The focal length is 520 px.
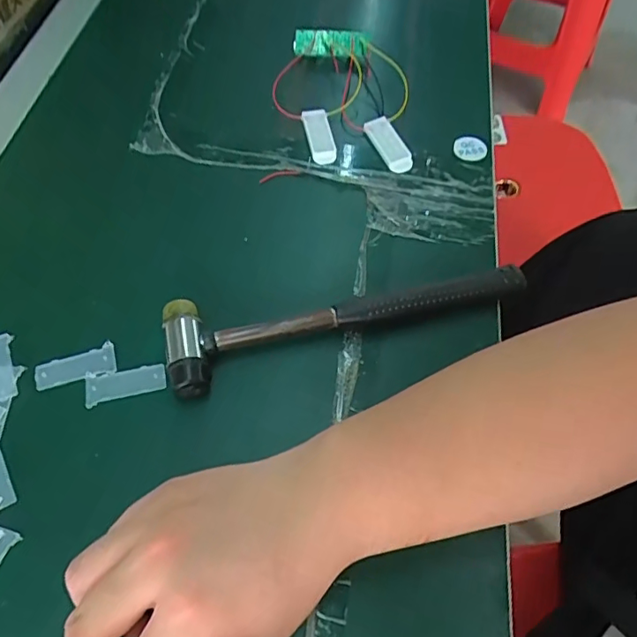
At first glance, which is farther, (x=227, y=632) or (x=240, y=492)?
(x=240, y=492)

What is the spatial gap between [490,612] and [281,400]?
0.16 meters

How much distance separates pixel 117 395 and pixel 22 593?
0.11m

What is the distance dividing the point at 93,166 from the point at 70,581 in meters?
0.33

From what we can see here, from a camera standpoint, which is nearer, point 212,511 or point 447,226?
point 212,511

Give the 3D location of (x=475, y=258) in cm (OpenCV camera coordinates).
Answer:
(11.3, -4.3, 37.7)

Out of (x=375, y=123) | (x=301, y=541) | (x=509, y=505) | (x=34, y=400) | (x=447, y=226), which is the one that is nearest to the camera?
(x=301, y=541)

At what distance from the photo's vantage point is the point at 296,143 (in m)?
0.43

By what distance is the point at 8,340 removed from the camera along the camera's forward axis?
0.34 metres

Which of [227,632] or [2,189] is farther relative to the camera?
[2,189]

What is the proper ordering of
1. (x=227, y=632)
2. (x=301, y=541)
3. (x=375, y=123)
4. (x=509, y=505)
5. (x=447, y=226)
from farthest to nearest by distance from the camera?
1. (x=375, y=123)
2. (x=447, y=226)
3. (x=509, y=505)
4. (x=301, y=541)
5. (x=227, y=632)

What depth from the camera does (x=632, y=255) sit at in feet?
1.79

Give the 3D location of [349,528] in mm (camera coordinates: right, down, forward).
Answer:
(14, 95, 238)

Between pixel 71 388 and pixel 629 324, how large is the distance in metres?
0.33

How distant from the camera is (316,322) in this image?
1.087 ft

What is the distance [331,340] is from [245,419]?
0.241ft

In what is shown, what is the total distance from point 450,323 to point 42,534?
27.0 cm

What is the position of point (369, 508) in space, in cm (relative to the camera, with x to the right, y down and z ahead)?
(2.3, 8.7, 23.9)

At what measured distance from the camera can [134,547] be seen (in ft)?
0.73

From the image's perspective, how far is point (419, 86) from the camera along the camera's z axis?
2.078 feet

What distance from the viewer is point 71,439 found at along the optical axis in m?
0.30

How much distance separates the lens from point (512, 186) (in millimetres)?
767

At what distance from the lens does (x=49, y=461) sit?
0.978 feet
